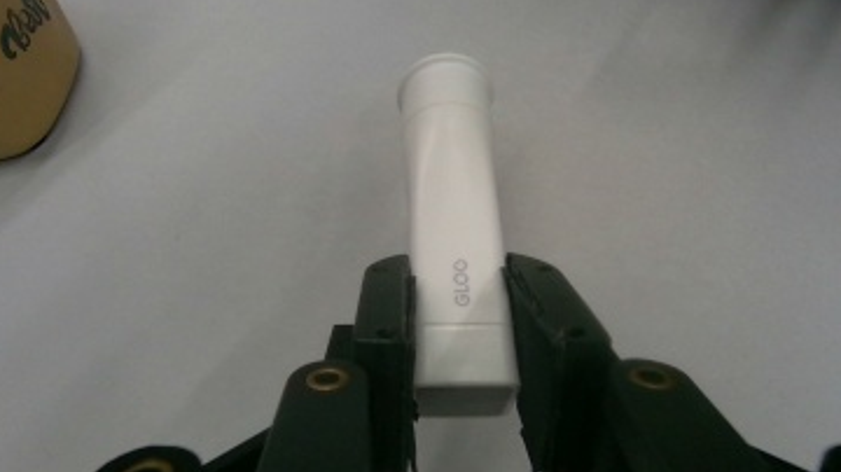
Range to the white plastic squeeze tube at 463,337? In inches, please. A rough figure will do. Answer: ~3 in
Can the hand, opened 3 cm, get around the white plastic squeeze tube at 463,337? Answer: yes
